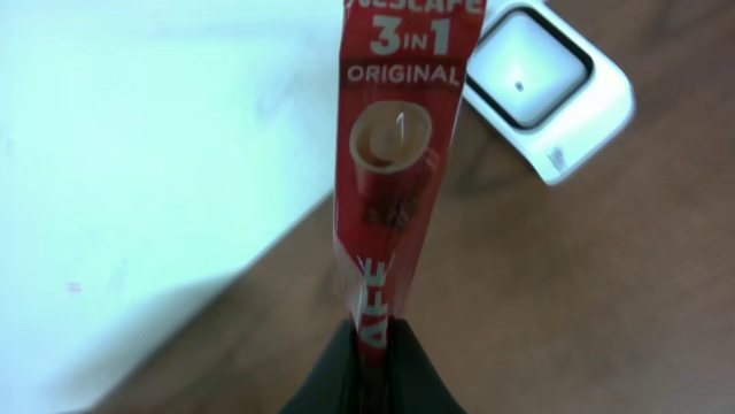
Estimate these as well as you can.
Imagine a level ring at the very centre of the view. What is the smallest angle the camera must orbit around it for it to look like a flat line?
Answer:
55°.
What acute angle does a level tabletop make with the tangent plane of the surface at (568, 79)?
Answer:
15°.
